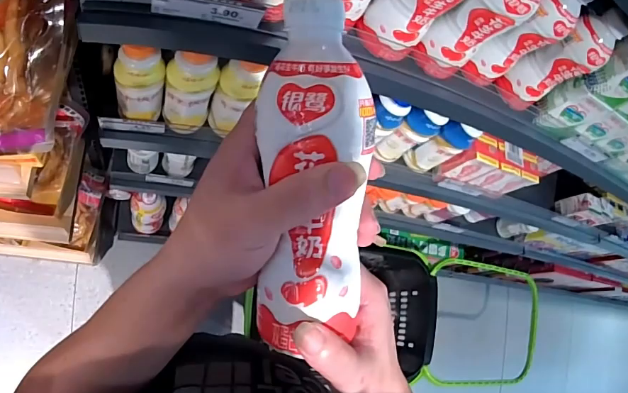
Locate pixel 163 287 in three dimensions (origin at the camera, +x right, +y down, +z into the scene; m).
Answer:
(-0.089, 0.053, 0.244)

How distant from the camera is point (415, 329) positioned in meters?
1.168

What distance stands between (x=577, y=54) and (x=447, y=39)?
0.504 ft

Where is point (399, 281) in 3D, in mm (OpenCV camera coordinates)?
(263, 243, 1284)

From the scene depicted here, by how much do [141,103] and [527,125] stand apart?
1.699 feet

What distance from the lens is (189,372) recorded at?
0.310m

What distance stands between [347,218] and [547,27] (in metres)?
0.324

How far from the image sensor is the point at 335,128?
21.3cm

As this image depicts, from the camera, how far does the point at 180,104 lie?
0.563 metres

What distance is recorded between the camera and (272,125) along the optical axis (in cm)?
22.2

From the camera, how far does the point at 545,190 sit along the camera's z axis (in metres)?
0.929

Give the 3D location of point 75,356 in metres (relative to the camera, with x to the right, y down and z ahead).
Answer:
(-0.166, 0.109, 0.257)

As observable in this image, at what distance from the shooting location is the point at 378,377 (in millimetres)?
274

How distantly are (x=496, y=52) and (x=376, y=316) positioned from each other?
33.8cm

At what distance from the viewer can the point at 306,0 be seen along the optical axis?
0.680 ft

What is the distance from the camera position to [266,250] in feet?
0.758
